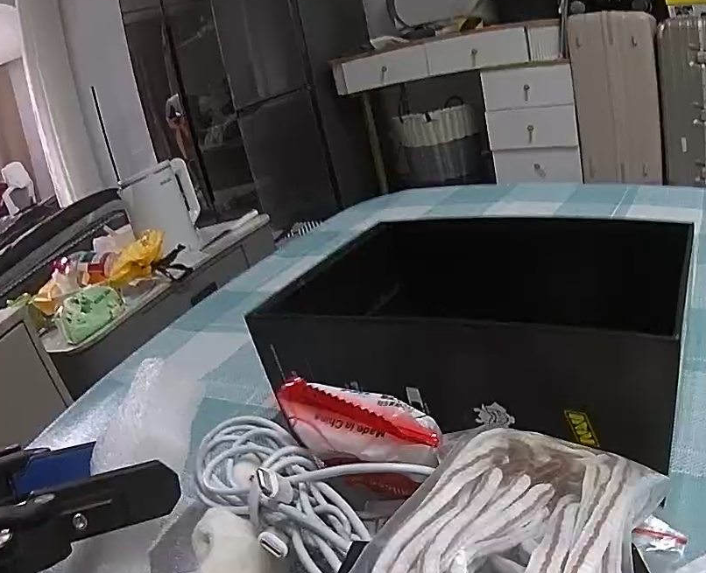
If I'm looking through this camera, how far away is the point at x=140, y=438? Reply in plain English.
The point at x=140, y=438 has a depth from the camera of 177 millimeters.
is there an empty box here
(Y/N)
Y.
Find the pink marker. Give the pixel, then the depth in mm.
I don't see the pink marker anywhere in the frame.
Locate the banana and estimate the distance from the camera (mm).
I'd need a view that shows the banana, and this one doesn't.
